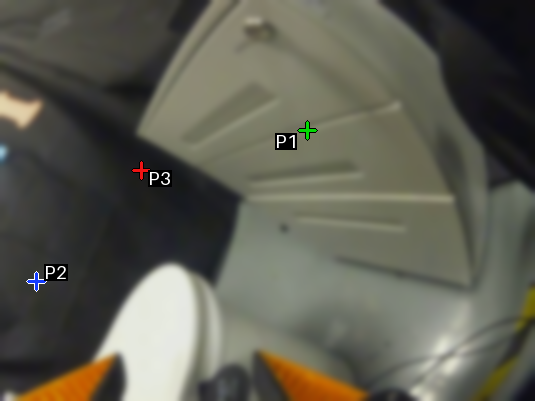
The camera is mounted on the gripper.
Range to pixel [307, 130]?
24.9 cm
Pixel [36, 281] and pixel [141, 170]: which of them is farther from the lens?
pixel [141, 170]
